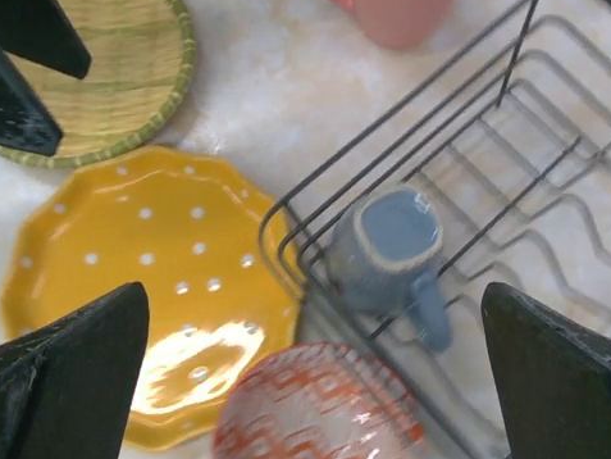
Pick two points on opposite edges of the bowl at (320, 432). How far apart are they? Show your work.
Physical size ≈ 11.7 cm
Opposite edges: (215, 432), (423, 432)
Size in the image = 423 - 215 = 208 px
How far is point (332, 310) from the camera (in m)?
0.380
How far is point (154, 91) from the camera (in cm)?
40.2
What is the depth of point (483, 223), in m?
0.397
